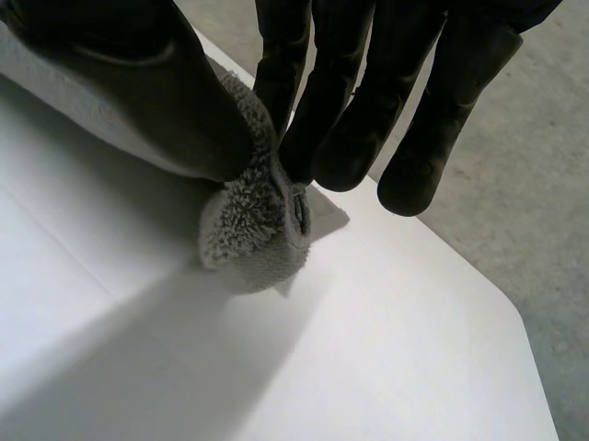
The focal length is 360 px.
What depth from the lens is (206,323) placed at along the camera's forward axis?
0.227 metres

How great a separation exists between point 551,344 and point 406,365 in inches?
19.64

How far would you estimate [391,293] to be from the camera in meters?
0.388

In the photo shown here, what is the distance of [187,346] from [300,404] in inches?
3.15

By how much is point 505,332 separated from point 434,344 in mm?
217

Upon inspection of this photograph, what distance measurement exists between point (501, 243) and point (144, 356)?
24.48 inches

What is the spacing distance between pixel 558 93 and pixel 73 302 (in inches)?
25.84

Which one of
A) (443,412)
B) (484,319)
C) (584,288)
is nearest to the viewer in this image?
(443,412)

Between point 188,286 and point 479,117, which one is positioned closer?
point 188,286

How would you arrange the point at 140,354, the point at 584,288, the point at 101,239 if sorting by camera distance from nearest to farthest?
the point at 140,354, the point at 101,239, the point at 584,288

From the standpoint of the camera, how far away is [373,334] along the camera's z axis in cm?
31.9

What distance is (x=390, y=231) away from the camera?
1.729ft

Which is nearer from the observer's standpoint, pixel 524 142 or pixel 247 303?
pixel 247 303

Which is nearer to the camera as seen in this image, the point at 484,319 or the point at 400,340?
the point at 400,340

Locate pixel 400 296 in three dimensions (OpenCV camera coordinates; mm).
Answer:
(120, 87, 398)

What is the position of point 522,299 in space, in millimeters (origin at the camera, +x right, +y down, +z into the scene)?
(410, 145, 639)

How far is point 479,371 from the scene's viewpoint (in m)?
0.387

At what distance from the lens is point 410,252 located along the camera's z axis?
512 millimetres

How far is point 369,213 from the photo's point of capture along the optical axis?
528mm

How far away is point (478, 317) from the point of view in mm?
488

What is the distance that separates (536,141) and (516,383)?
0.364m

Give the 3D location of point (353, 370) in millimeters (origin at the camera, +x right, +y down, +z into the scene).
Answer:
(47, 116, 273)

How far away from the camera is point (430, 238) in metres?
0.618
